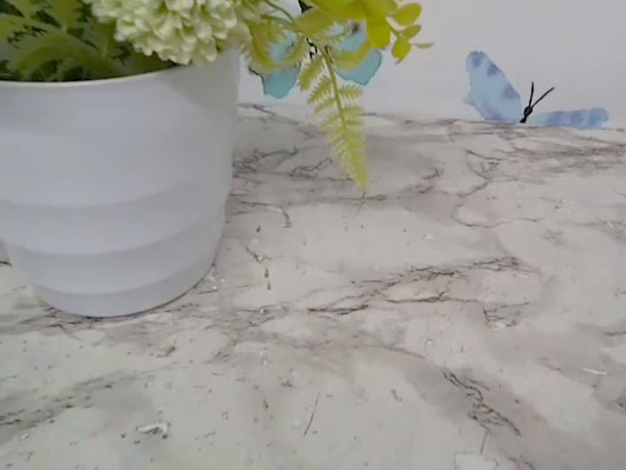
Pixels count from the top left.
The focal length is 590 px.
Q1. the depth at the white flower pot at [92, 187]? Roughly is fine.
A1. 9 inches from the camera.

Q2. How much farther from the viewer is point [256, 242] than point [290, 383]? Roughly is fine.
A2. Approximately 3 inches.

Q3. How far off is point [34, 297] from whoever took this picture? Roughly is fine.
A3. Roughly 12 inches from the viewpoint.

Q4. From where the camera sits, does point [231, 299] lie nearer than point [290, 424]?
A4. no

